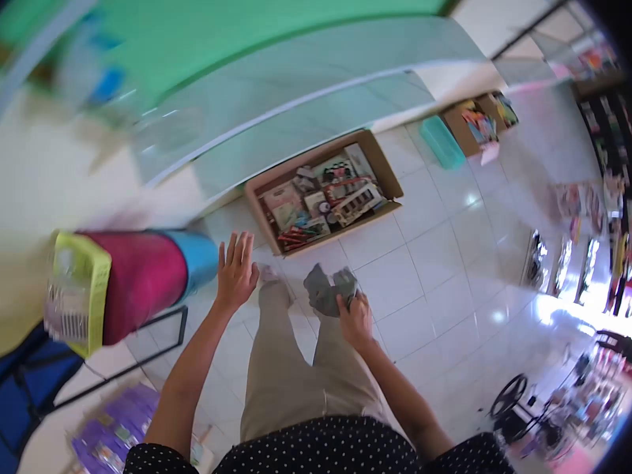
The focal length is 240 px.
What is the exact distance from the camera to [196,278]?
824 mm

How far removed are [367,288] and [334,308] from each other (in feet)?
2.487

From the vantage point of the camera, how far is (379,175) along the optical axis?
3.427ft

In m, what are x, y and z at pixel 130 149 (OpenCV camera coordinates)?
(-0.250, -0.125, 0.245)

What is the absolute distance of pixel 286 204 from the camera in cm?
109.7

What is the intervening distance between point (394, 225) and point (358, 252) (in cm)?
22.6

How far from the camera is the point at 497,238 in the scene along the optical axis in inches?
47.95

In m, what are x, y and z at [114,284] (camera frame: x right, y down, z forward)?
(-0.442, 0.102, 0.391)

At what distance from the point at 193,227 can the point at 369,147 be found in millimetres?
886

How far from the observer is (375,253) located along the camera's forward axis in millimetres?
1183

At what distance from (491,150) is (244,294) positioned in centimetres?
137.4

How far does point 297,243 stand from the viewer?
3.380ft

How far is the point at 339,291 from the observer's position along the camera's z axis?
470mm

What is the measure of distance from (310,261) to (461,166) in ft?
3.228

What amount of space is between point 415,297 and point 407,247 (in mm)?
269

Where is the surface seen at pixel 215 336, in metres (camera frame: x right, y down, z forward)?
(-0.173, 0.175, 0.373)

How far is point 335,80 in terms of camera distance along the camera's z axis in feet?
0.875

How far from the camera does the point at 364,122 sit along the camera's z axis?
496 millimetres
